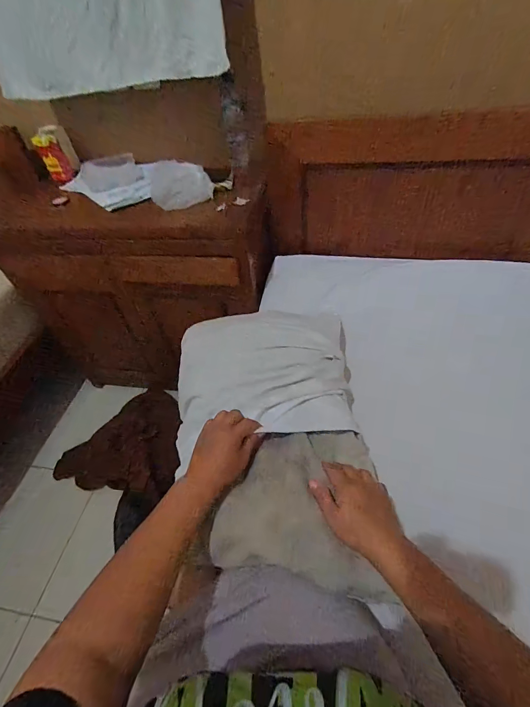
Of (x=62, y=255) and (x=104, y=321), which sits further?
(x=104, y=321)

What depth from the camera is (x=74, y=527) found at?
3.460 ft

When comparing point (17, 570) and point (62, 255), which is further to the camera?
point (62, 255)

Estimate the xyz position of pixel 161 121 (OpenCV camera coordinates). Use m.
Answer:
(-0.308, -0.689, 0.976)

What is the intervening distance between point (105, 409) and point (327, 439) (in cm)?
124.2

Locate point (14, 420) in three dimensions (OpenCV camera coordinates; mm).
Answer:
(-887, 238, 1163)

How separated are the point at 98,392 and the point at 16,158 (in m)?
0.912

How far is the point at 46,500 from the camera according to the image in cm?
106.7

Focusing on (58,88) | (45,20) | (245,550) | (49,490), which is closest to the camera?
(245,550)

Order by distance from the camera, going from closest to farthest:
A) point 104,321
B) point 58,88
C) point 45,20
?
point 45,20 < point 58,88 < point 104,321

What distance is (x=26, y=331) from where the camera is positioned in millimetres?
1140

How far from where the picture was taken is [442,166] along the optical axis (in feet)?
2.859

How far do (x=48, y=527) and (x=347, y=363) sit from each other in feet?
3.451

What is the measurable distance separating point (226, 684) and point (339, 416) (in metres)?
0.360

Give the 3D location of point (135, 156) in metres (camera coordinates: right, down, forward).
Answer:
(-0.412, -0.624, 1.039)

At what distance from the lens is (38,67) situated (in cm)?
82.3

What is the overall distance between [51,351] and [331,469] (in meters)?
1.205

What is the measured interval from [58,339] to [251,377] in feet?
3.364

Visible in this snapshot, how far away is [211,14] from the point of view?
69.5 centimetres

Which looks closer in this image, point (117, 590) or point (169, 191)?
point (117, 590)

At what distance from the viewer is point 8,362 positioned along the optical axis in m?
1.100

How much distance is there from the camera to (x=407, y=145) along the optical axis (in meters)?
0.871

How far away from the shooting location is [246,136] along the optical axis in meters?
1.008
